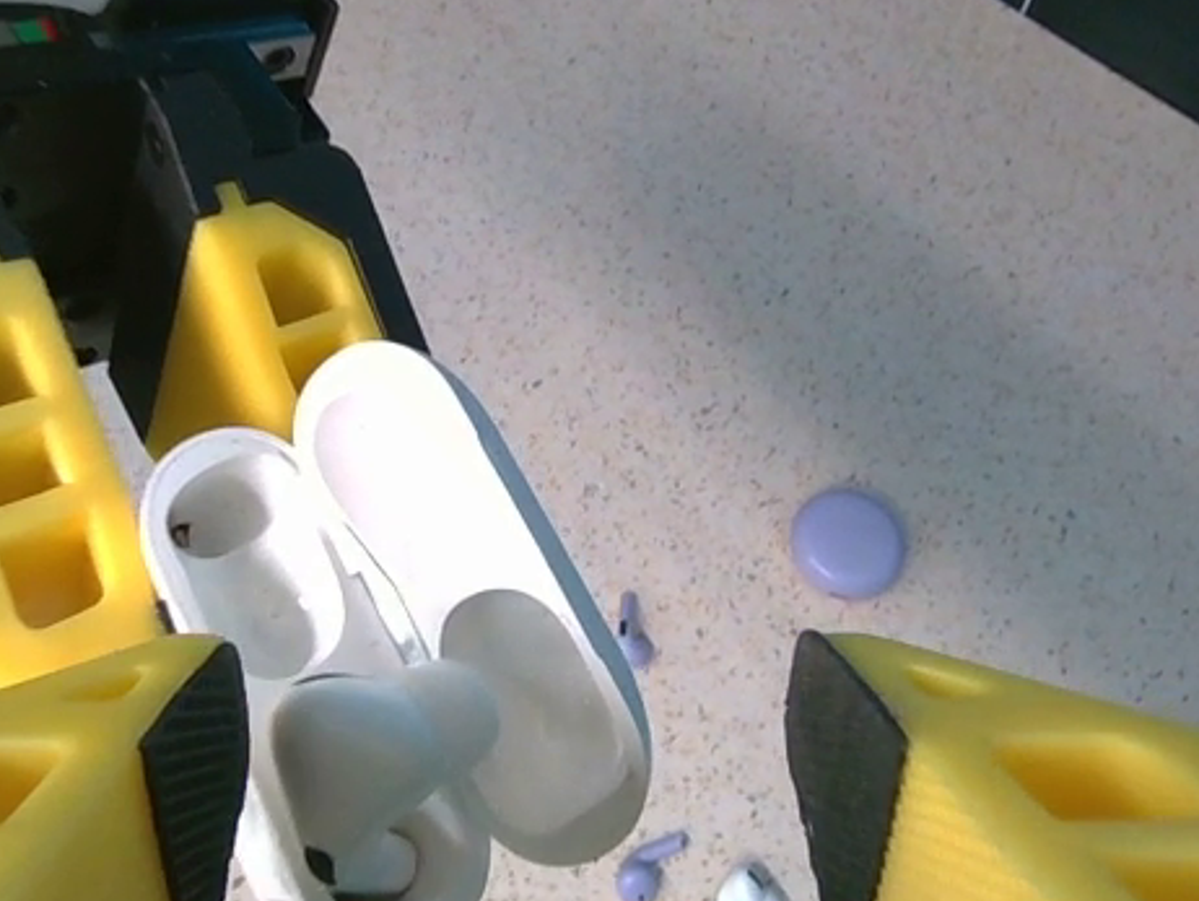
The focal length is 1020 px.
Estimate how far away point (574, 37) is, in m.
0.661
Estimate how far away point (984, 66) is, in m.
0.622
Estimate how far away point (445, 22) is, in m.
0.678
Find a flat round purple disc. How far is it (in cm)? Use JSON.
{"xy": [849, 541], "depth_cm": 44.6}
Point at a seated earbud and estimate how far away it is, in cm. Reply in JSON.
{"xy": [382, 751], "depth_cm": 9.6}
